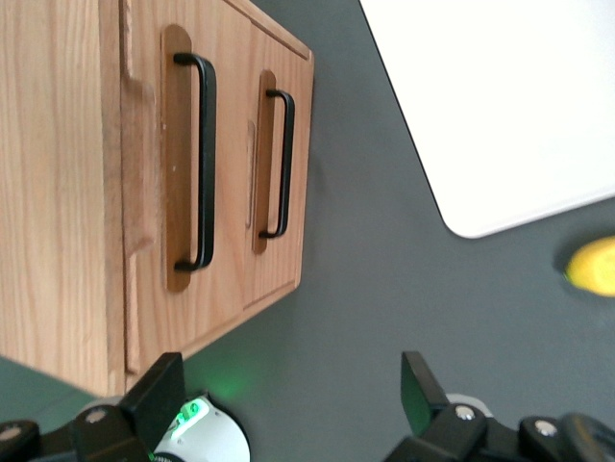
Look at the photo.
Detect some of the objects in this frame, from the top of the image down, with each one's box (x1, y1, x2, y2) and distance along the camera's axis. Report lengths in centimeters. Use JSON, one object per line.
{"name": "wooden cabinet", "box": [0, 0, 313, 395], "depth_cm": 27.0}
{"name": "white board", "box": [360, 0, 615, 238], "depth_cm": 43.2}
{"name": "yellow lemon", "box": [564, 236, 615, 297], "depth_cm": 39.8}

